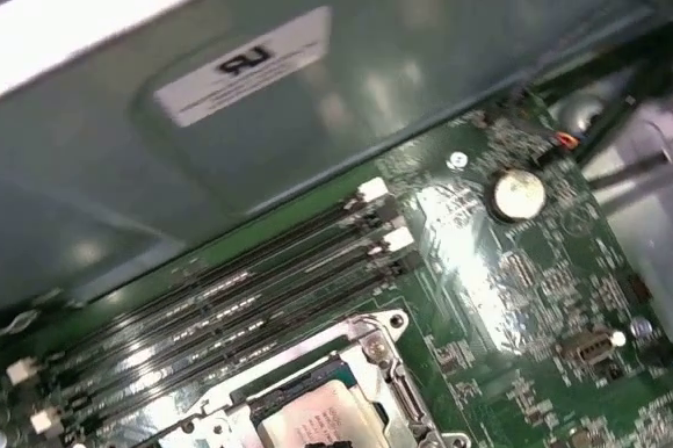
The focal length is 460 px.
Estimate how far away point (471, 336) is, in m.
0.187
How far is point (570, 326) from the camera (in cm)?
18.7
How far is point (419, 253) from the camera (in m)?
0.170
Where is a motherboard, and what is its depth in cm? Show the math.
Position in the image: (442, 311)
Opposite edges: (43, 328), (660, 328)
Size in pixels = 660 − 43 = 617 px
Physical size ≈ 25.4 cm
Distance from the camera = focal length × physical size ÷ size in pixels = 460 × 25.4 ÷ 617 = 18.9 cm
